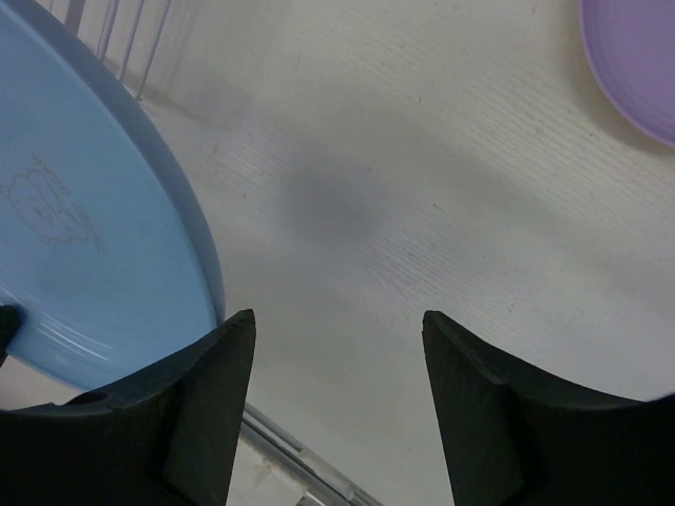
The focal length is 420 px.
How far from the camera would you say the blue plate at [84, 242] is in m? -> 0.187 m.
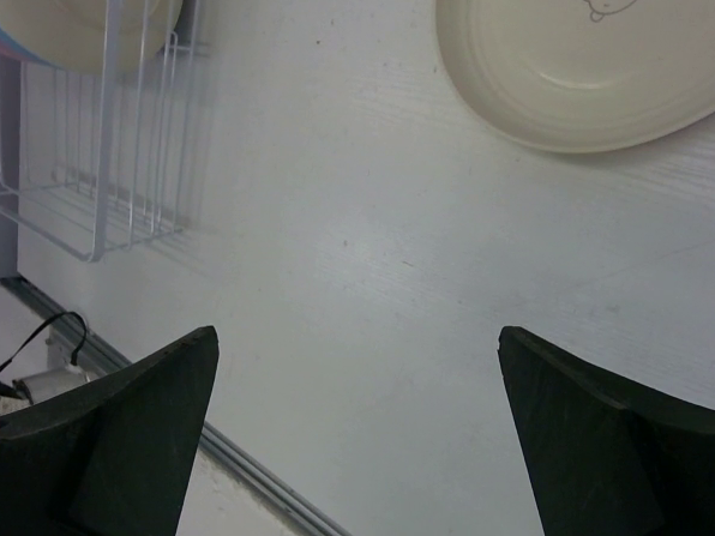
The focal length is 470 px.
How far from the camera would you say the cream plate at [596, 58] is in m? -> 0.259 m.
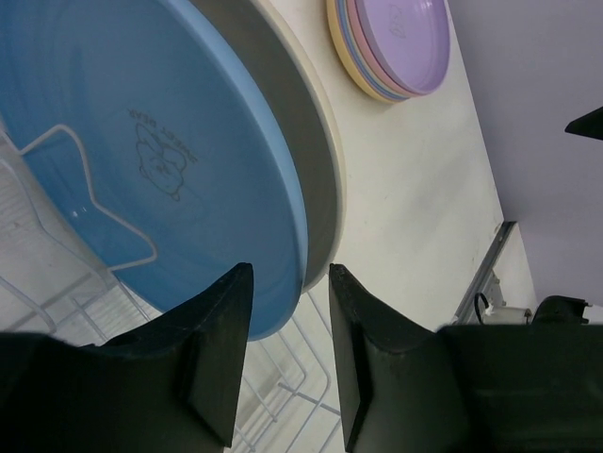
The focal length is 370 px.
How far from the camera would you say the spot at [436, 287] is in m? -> 0.609 m.
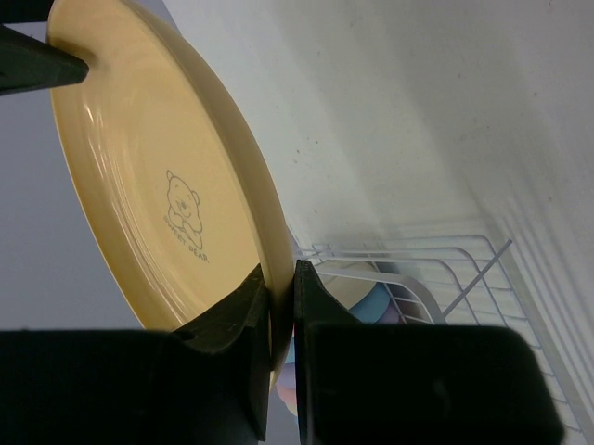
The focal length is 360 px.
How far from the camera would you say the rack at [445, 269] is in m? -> 0.367 m.
